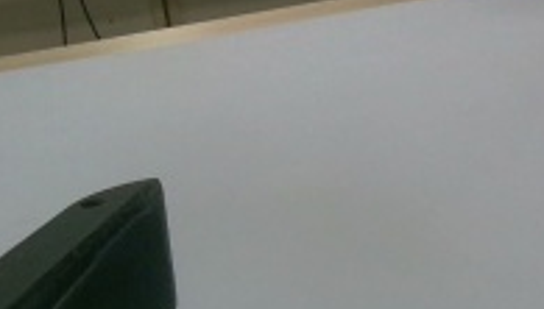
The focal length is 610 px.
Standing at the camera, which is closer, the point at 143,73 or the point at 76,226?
the point at 76,226

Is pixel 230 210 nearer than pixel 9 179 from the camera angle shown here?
Yes

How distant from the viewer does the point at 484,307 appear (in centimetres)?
19.9

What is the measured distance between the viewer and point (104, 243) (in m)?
0.082

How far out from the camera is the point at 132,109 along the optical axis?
0.360 metres

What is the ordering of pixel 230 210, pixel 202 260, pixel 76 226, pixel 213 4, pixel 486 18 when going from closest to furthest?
pixel 76 226
pixel 202 260
pixel 230 210
pixel 486 18
pixel 213 4

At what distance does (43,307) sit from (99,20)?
4.992ft

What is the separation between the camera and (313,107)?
34.5cm

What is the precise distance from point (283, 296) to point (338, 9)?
39.3cm

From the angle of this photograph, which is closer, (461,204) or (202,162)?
(461,204)

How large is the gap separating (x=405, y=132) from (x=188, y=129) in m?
0.114

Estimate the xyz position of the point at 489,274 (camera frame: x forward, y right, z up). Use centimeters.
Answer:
(21.2, 8.0, -4.4)

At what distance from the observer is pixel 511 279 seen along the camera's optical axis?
0.208 meters

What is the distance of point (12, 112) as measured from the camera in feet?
1.202

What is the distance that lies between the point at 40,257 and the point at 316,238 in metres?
0.174

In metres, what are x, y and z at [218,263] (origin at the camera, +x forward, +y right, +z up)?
(0.237, -0.019, -0.041)

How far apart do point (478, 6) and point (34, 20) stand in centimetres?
120.3

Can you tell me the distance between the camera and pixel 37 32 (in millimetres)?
1468

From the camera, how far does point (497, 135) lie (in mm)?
300

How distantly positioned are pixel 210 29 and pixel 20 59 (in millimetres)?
143

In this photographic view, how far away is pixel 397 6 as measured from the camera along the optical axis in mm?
482

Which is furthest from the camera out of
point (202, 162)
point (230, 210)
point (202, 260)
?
point (202, 162)

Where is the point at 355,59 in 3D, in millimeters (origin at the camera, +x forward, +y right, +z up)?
(398, 56, 63)
